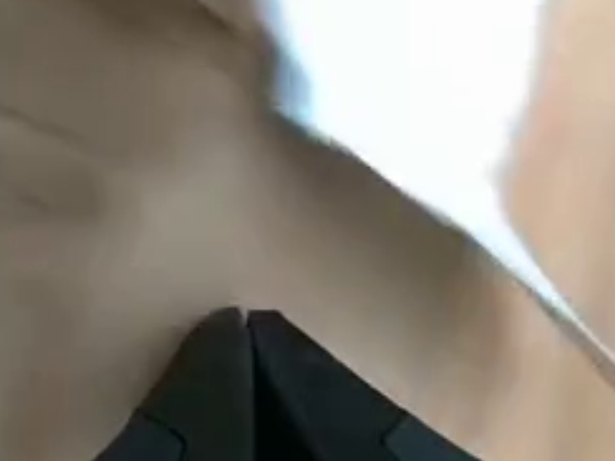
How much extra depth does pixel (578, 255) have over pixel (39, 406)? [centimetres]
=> 6.9 cm.
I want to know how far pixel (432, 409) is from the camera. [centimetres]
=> 14.6 cm.
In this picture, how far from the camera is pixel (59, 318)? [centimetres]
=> 10.0 cm.
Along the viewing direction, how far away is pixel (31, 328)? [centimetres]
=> 9.8 cm.
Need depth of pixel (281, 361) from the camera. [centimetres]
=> 8.7 cm.
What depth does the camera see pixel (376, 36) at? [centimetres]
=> 13.2 cm.
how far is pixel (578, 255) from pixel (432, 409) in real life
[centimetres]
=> 4.6 cm.
